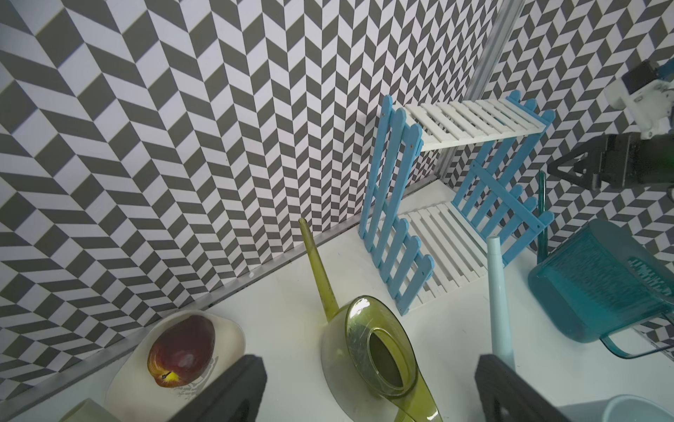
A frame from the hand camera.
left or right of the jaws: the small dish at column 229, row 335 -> left
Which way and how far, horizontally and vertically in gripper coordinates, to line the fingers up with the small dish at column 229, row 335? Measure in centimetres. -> 19.8 cm left, 24.6 cm down
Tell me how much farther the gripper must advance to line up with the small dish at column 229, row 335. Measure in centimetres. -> 20.2 cm
